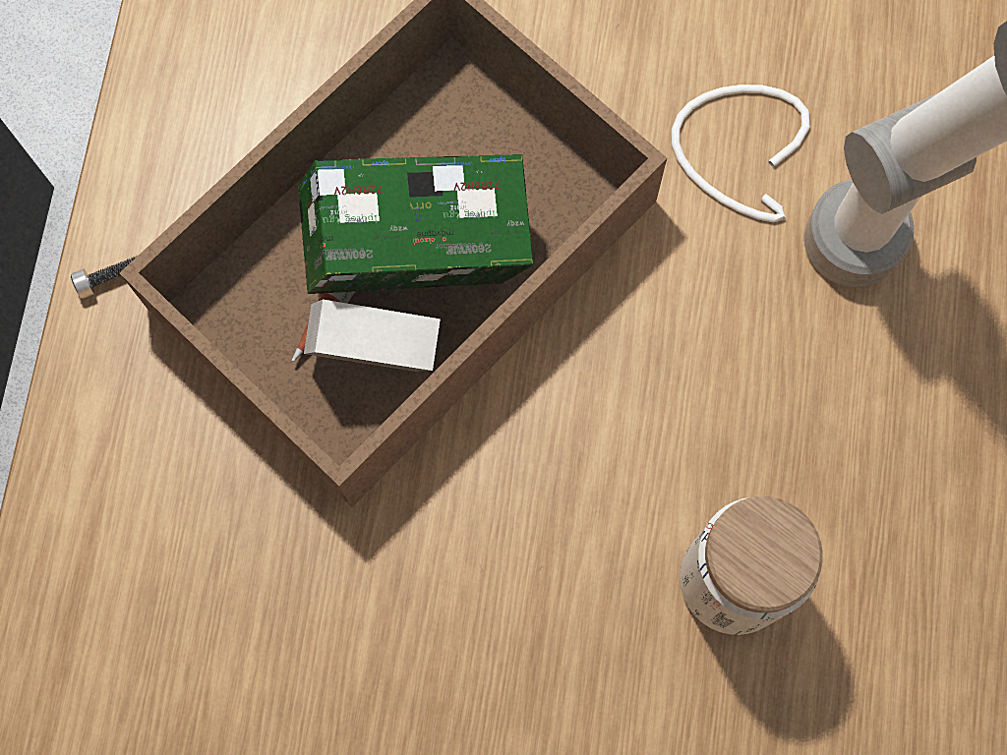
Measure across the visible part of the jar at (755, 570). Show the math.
Physical size ≈ 6.8 cm
Edge pixels: (708, 523), (794, 609)
Size in the image = √((794 - 708)² + (609 - 523)²) = 122 px
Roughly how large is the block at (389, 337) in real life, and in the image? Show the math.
Physical size ≈ 8.3 cm
Edge pixels: (307, 325), (435, 345)
Size in the image = √((435 - 307)² + (345 - 325)²) = 130 px
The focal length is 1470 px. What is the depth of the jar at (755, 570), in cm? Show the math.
Distance = focal length · physical size / size in the image = 1470 · 6.8 / 122 = 81.9 cm
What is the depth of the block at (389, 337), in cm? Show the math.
Distance = focal length · physical size / size in the image = 1470 · 8.3 / 130 = 93.9 cm
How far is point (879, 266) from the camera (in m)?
0.98
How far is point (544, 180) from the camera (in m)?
1.03
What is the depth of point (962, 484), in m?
0.98
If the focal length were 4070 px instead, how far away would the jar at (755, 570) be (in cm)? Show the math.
Distance = focal length · physical size / size in the image = 4070 · 6.8 / 122 = 226.9 cm
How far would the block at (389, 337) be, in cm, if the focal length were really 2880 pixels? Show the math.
Distance = focal length · physical size / size in the image = 2880 · 8.3 / 130 = 183.9 cm
